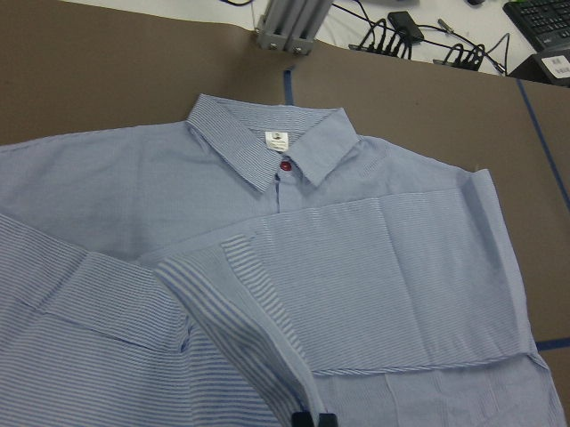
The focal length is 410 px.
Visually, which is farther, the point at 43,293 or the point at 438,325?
the point at 438,325

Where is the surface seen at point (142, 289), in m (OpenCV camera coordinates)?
(-0.116, 0.060, 0.338)

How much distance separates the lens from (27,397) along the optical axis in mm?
283

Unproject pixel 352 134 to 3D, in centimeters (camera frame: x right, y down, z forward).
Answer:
(7.8, -9.5, 48.2)

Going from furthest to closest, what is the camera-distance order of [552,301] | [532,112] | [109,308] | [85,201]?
1. [532,112]
2. [552,301]
3. [85,201]
4. [109,308]

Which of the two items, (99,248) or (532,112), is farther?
(532,112)

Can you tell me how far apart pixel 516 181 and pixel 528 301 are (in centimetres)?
16.7

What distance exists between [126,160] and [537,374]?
1.517 ft

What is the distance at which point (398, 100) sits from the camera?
0.540m

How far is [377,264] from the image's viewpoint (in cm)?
42.3

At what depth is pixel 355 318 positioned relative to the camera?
0.385 meters

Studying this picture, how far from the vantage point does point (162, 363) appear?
0.317m

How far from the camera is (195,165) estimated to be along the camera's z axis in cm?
40.1

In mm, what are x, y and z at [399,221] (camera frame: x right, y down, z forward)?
(125, 7, 456)

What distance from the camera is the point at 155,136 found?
40.0cm

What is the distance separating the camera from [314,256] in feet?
1.317

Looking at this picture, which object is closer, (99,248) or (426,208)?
(99,248)

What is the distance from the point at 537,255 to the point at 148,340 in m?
0.455

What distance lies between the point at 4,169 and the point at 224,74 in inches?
9.31

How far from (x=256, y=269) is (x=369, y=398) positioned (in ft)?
0.680

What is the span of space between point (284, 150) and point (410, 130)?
17.9 cm

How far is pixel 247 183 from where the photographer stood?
1.355 feet

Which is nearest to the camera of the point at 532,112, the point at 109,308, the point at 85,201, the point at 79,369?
the point at 79,369
